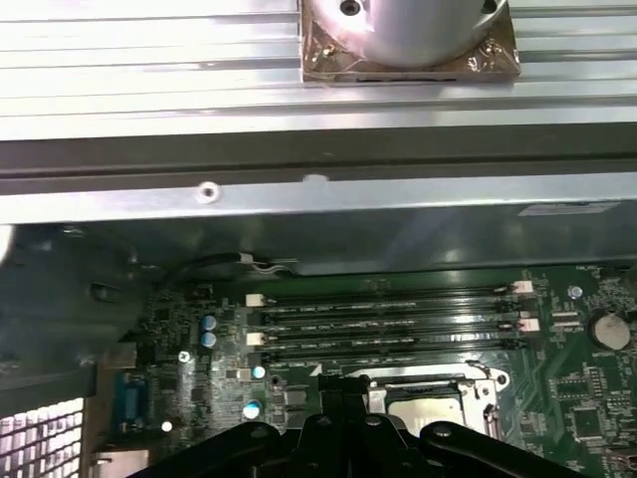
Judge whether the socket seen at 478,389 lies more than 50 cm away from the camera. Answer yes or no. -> No.
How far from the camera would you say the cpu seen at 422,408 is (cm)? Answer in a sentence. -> The camera is separated from the cpu seen at 422,408 by 21.1 cm.
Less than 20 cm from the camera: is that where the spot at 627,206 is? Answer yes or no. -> Yes.
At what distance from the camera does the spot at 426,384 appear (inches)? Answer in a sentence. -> The depth of the spot at 426,384 is 8.5 in.
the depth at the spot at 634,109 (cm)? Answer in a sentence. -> Seen from the camera, the spot at 634,109 lies at a depth of 28.4 cm.
